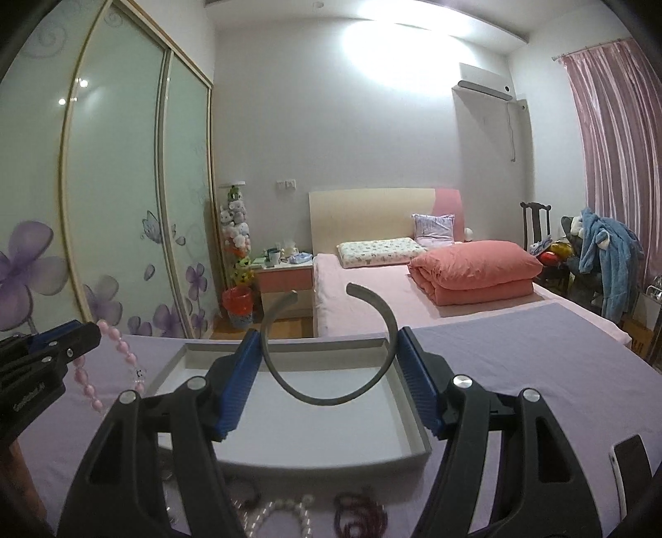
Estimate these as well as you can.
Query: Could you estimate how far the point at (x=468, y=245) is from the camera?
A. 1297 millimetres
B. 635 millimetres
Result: A
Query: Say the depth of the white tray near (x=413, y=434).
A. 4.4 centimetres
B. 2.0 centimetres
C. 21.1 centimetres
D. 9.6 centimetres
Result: C
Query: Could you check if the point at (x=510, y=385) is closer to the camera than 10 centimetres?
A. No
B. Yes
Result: A
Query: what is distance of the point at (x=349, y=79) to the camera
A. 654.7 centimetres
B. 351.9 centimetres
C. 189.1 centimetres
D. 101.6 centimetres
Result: C
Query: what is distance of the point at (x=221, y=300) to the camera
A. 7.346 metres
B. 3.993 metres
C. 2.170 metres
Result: C
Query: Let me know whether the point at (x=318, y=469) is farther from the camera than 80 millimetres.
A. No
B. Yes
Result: B
